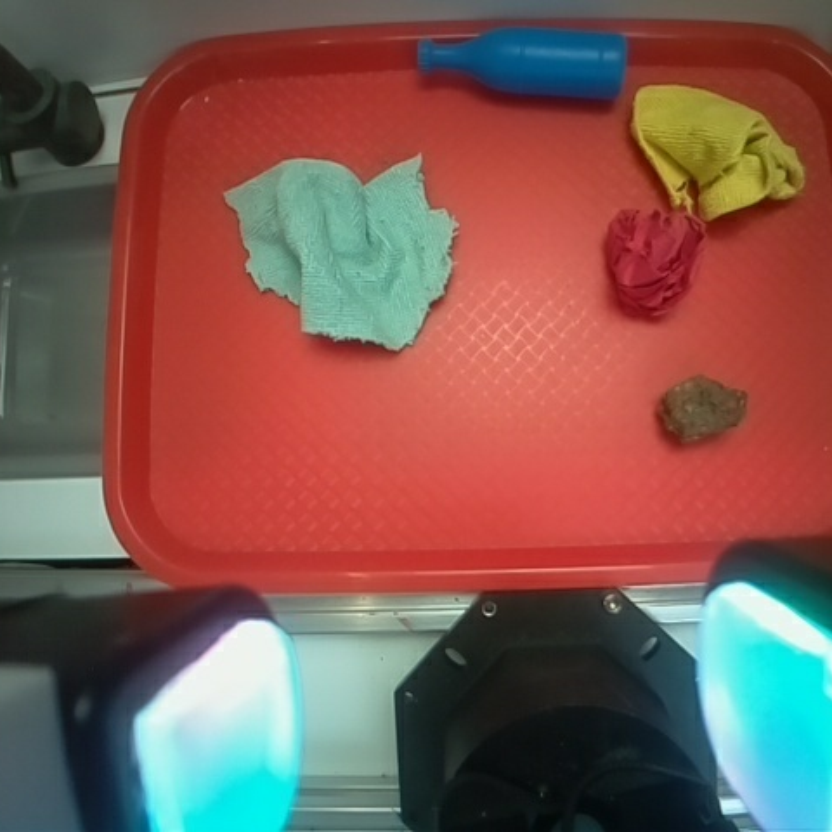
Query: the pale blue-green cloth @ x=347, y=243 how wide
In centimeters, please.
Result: 11.4 centimeters
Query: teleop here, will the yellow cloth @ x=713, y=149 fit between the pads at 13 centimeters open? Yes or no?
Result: yes
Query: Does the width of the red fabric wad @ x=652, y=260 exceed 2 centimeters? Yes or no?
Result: yes
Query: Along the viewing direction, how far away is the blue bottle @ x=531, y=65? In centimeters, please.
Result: 30.4 centimeters
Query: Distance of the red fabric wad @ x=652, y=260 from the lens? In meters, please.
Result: 0.283 meters
